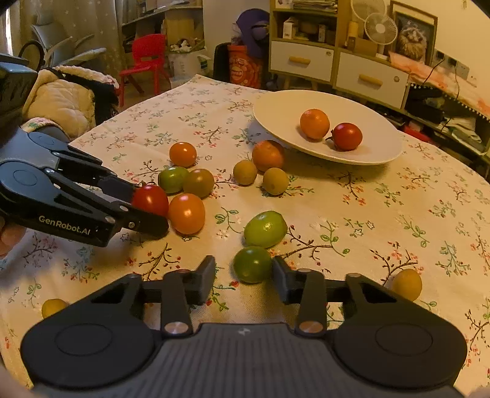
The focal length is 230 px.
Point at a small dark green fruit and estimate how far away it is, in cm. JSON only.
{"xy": [252, 264], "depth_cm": 15.1}
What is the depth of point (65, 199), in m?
0.103
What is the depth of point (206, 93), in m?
0.455
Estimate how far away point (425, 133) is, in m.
0.844
